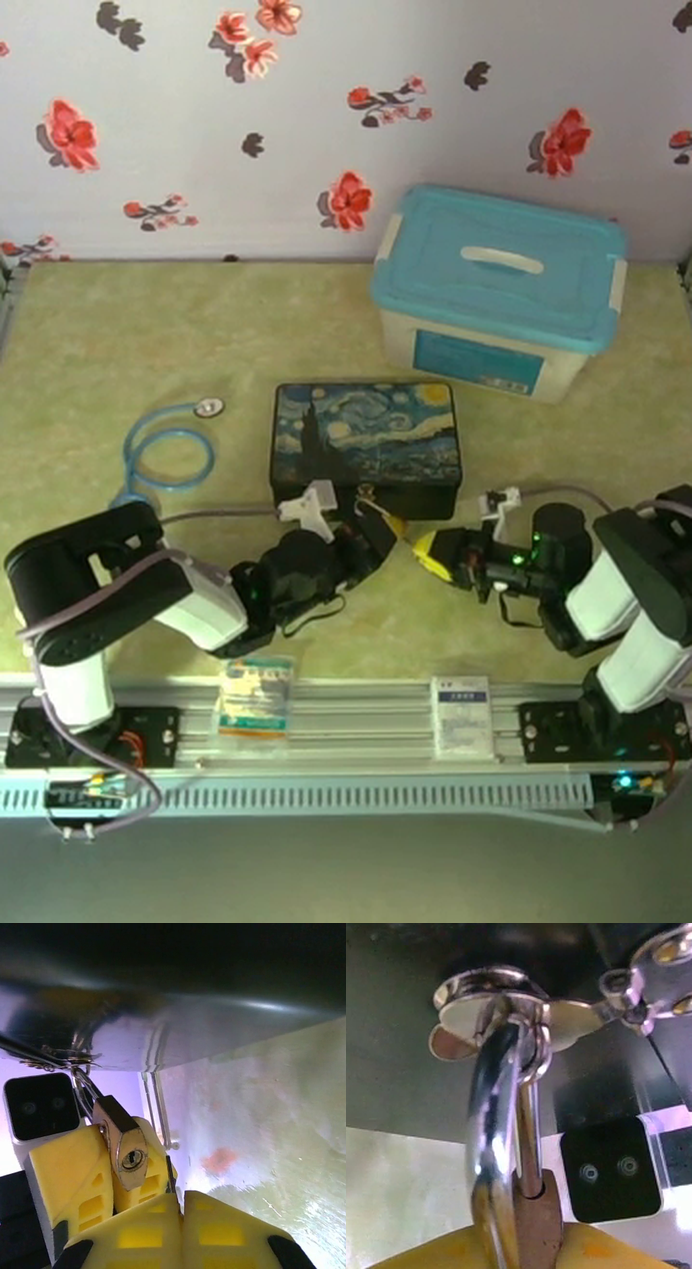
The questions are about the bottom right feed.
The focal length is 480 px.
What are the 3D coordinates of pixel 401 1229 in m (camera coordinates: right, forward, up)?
(-0.041, 0.171, -0.046)

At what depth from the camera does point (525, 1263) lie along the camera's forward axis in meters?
0.075

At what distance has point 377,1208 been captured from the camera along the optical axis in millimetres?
160

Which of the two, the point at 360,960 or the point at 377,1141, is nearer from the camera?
the point at 360,960

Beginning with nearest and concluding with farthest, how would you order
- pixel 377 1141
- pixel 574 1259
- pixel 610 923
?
1. pixel 610 923
2. pixel 574 1259
3. pixel 377 1141

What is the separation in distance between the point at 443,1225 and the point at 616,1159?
7.5 cm

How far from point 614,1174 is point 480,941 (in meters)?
0.165

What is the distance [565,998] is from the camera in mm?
61

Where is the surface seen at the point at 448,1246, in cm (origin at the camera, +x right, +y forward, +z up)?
(-1.2, 8.2, -2.5)

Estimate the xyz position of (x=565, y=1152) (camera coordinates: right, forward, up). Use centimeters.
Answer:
(2.0, 21.4, -2.5)

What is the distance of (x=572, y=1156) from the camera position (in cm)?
21.2

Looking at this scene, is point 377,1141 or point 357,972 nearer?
point 357,972

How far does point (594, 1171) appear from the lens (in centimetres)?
20.6

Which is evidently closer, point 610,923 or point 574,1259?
point 610,923

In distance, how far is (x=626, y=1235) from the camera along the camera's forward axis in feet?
0.668

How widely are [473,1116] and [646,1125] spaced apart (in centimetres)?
15.0

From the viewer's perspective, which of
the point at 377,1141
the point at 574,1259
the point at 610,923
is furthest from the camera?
the point at 377,1141

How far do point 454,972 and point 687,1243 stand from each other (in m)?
0.173

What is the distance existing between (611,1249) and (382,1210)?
102 millimetres

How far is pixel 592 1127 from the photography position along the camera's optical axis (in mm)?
206

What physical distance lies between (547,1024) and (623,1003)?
0.012 metres

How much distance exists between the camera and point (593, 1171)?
0.676ft

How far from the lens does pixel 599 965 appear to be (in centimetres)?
5.5
